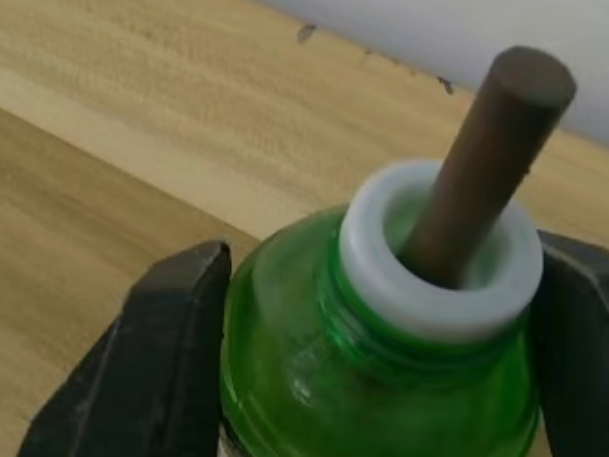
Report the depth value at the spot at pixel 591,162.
Approx. 19.1 cm.
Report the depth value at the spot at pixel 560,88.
Approx. 6.1 cm.
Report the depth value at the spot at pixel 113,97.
Approx. 18.1 cm.
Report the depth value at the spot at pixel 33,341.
Approx. 14.1 cm.
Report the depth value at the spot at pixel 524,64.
Approx. 6.3 cm.
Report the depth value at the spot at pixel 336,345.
Approx. 8.2 cm.
